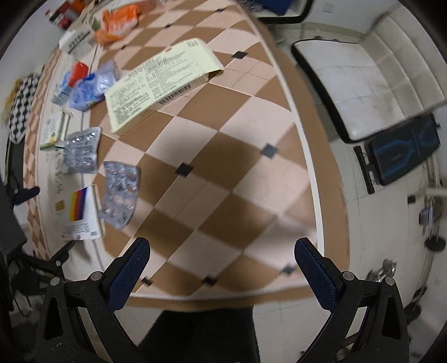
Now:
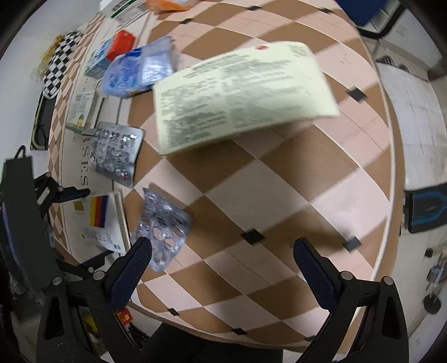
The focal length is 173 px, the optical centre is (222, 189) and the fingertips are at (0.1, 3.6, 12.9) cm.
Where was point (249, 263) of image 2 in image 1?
[191, 194]
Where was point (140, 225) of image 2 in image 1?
[105, 198]
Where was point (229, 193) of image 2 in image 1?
[161, 145]
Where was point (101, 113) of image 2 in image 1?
[69, 128]
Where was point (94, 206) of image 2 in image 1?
[74, 201]
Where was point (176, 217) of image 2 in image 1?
[128, 175]
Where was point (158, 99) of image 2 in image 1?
[109, 100]
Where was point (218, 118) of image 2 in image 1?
[144, 97]
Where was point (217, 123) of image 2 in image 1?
[144, 100]
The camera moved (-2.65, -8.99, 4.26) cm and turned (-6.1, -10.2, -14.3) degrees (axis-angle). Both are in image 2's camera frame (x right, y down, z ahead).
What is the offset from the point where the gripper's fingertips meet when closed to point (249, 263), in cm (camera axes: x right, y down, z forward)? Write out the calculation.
In image 1: (191, 194)
Lens distortion: too large to triangulate
Depth by eye ≈ 15.4 cm
Right of the camera ≈ 2.6 cm
Down from the camera ≈ 7.1 cm
From the fingertips = (right, down, depth) − fingertips = (2.6, 7.1, 15.4) − (0.1, 3.6, 12.9) = (2.5, 3.5, 2.5) cm
Would the fingertips close on that exact spot? no
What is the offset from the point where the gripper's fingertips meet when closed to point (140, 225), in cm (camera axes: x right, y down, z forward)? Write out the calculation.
In image 1: (105, 198)
Lens distortion: too large to triangulate
Depth by eye ≈ 18.2 cm
Right of the camera ≈ -9.6 cm
Down from the camera ≈ 4.1 cm
From the fingertips = (right, down, depth) − fingertips = (-9.6, 4.1, 18.2) − (0.1, 3.6, 12.9) = (-9.7, 0.5, 5.3) cm
Would the fingertips close on that exact spot? no
